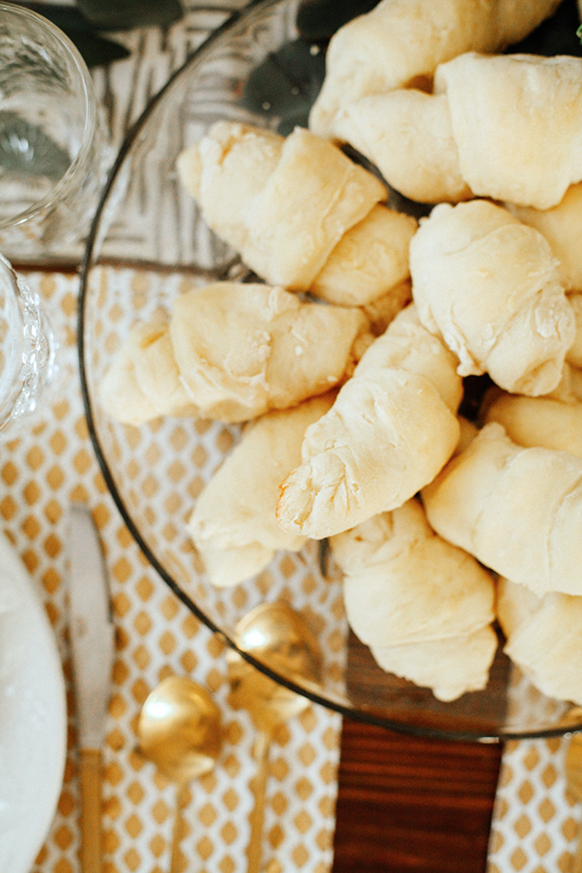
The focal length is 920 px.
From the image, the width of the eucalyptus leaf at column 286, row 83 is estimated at 0.039 meters.
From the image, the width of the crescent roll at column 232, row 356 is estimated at 0.052 meters.
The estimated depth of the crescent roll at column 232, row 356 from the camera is 0.336 meters.
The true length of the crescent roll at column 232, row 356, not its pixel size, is 0.099 meters.
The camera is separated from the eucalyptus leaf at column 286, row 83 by 0.413 meters.
